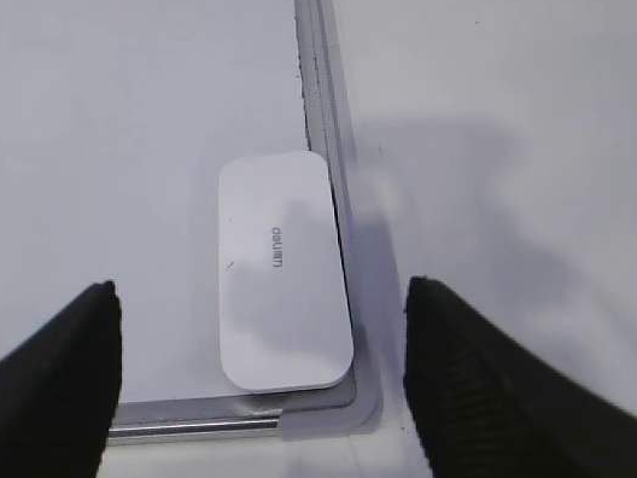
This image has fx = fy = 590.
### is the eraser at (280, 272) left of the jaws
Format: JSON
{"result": false}

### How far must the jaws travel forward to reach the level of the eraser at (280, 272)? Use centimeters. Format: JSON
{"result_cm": 15}

